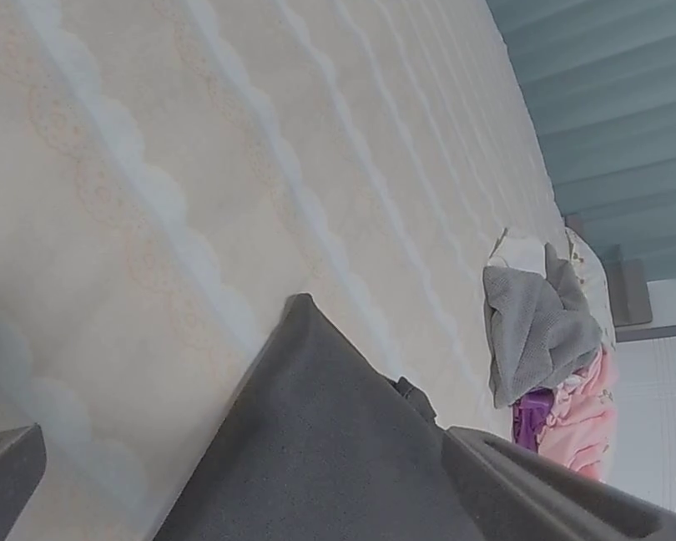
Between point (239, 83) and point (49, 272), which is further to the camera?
point (239, 83)

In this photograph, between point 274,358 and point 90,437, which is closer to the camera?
point 90,437

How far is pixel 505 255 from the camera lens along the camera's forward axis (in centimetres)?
50.8

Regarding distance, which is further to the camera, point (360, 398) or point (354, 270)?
point (354, 270)

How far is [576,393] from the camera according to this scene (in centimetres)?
49.6

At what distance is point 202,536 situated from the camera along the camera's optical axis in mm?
138

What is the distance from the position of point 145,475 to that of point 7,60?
0.475 feet

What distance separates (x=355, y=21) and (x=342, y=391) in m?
0.264

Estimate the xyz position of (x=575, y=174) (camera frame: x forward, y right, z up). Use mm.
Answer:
(1552, 905, 342)

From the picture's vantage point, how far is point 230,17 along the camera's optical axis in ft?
0.619

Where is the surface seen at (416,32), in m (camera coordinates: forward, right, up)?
(0.420, 0.090, 0.245)

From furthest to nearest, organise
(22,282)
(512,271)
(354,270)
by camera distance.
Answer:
(512,271)
(354,270)
(22,282)

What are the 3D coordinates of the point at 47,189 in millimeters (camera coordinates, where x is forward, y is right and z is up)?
(112, -88, 24)

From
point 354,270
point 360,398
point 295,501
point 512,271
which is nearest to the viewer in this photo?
point 295,501

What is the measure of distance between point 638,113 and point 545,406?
4.343ft

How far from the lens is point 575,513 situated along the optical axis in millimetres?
63

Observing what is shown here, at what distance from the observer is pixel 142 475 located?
0.422 feet

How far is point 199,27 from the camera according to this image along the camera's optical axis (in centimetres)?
17.2

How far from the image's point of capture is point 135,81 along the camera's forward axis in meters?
0.142

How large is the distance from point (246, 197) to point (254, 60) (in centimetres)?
7.5

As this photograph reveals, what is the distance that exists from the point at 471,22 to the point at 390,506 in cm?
79.0

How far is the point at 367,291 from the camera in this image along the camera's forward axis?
0.855 feet

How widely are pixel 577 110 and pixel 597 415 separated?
127.2 cm
